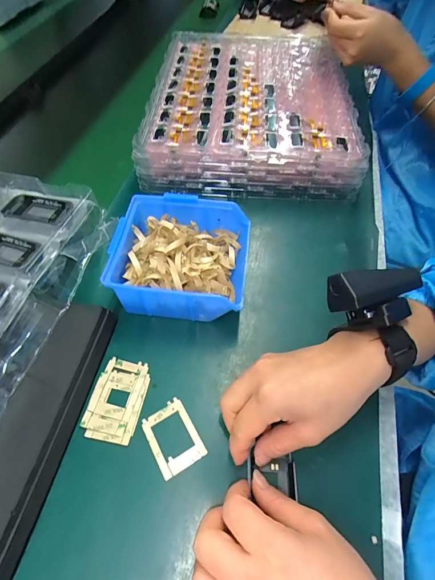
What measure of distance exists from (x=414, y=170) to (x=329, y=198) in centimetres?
33.4

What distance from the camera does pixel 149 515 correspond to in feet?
0.816

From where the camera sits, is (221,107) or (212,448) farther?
(221,107)

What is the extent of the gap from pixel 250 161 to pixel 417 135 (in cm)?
36.1

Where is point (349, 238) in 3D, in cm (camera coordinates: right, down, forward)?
(16.7, -6.5, 40.3)

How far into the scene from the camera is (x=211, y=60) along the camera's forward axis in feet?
1.734

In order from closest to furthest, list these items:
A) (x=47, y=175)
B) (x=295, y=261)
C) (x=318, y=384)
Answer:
(x=318, y=384) < (x=295, y=261) < (x=47, y=175)

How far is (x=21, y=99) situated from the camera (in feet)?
1.934

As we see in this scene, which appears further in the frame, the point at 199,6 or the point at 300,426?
the point at 199,6

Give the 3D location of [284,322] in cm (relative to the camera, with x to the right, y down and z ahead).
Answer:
(7.1, 3.4, 34.0)

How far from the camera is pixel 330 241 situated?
40.7cm

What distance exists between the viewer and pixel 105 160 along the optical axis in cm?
85.5

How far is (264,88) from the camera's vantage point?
19.65 inches

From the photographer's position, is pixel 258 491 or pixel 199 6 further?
pixel 199 6

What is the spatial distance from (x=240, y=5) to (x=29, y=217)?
2.378 ft

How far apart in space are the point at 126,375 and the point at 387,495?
9.60 inches

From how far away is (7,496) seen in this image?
0.745 ft

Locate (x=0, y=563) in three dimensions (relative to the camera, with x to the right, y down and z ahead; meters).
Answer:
(-0.144, 0.182, 0.212)

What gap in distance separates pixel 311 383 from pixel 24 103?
70.1cm

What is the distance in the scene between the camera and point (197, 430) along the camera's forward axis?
0.283 meters

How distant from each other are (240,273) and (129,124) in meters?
0.672

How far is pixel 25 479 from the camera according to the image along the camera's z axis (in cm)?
23.4

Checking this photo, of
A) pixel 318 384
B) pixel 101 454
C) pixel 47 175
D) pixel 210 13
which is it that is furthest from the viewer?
pixel 47 175
